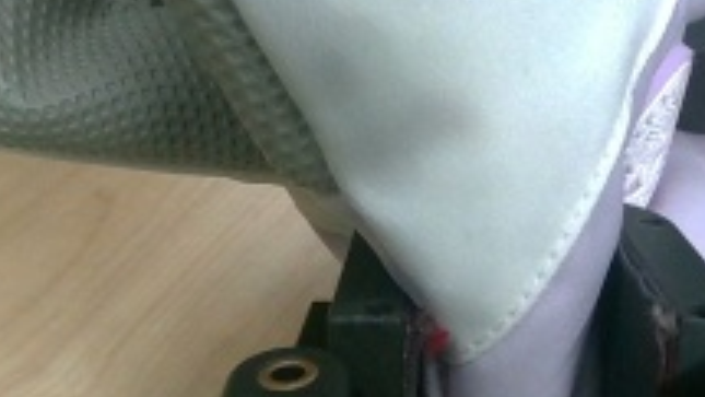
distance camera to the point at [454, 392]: 3 inches
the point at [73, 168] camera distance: 10 inches
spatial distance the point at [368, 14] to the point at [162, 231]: 8 inches
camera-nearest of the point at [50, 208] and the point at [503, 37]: The point at [503, 37]
